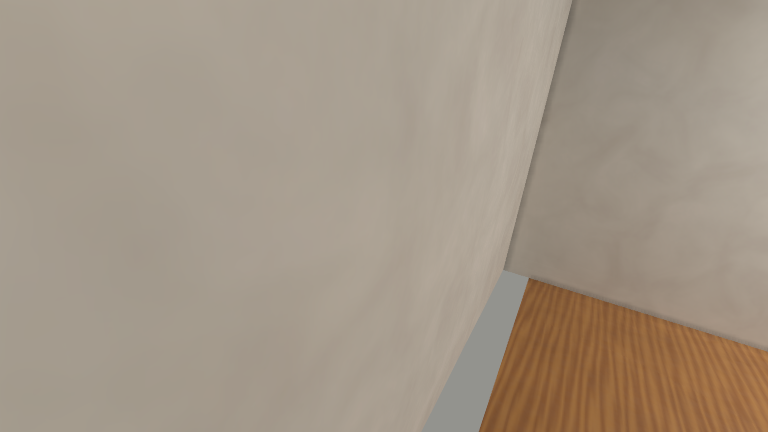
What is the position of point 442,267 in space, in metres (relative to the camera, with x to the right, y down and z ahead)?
(0.168, 0.148, 1.099)

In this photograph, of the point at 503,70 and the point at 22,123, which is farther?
the point at 503,70

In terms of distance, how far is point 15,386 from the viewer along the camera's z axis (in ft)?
0.71

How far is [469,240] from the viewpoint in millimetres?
1374

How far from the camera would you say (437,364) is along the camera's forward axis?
144.8 centimetres

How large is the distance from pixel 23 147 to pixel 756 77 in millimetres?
3071

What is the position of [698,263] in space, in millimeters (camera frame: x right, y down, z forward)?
(2023, 306, 2463)

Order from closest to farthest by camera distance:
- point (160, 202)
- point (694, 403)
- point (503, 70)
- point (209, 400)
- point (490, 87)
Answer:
point (160, 202), point (209, 400), point (490, 87), point (503, 70), point (694, 403)

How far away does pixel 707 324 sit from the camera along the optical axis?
99.23 inches

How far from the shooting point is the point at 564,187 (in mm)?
2712

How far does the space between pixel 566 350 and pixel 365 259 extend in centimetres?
199.5

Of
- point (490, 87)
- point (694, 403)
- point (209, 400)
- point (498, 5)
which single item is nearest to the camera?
point (209, 400)

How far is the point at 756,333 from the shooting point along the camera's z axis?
7.919 feet

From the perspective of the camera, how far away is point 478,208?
1.37 m

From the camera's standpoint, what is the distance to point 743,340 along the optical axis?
245.3 cm

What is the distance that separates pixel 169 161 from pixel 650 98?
2.86 m

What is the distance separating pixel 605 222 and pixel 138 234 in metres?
2.93

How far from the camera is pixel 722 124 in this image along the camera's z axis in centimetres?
224.9

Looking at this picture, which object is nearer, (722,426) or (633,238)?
(722,426)

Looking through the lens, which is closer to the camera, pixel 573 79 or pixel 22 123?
pixel 22 123

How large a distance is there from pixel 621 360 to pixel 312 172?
236.7 cm

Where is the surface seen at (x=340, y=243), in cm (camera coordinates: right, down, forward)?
(-5.8, 3.7, 51.4)

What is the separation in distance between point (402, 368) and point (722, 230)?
248.5 centimetres
